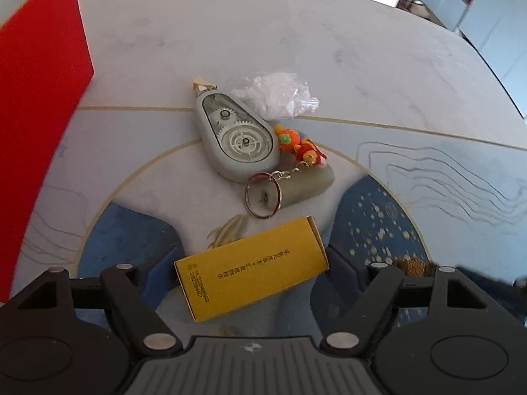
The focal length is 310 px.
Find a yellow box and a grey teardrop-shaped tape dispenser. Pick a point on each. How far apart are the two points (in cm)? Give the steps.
Yellow box: pixel (250, 267), depth ≈ 13.4 cm
Grey teardrop-shaped tape dispenser: pixel (236, 137), depth ≈ 21.5 cm
Gap across the image ≈ 6.8 cm
Depth gap = 21.5 − 13.4 = 8.1 cm
Total distance = √(gap across the image² + depth gap²) = √(6.8² + 8.1²) = 10.6 cm
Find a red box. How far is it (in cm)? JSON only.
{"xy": [6, 130], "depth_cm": 13.7}
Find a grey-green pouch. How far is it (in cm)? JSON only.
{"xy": [306, 184], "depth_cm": 19.8}
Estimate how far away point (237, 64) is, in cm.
27.9
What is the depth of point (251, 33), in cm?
31.1
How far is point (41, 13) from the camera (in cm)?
14.4
